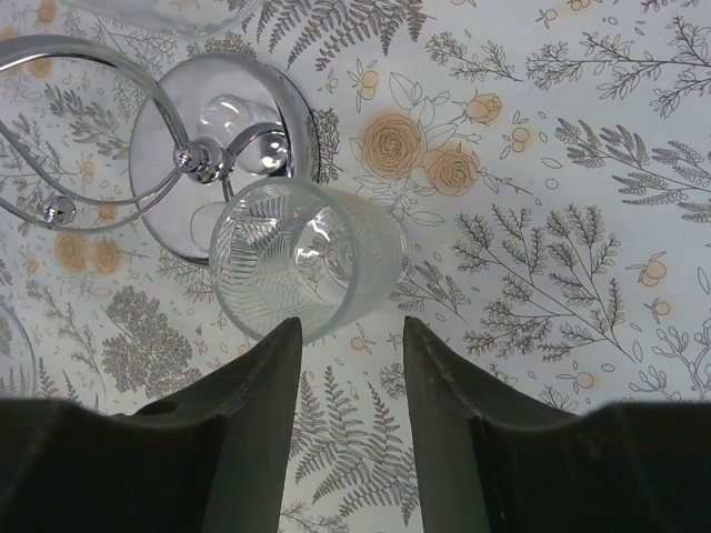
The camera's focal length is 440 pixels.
which one closer to camera, point (101, 262) or point (274, 471)?
Answer: Point (274, 471)
Give me the depth of point (544, 341). Round it.
Answer: 0.25 m
farther from camera: point (256, 440) or point (517, 315)?
Answer: Point (517, 315)
Which one is closer to the lens, point (263, 118) or point (566, 94), in this image?
Answer: Point (566, 94)
Could you work out the distance between point (256, 440) and point (544, 341)? Round it.
Answer: 0.21 m
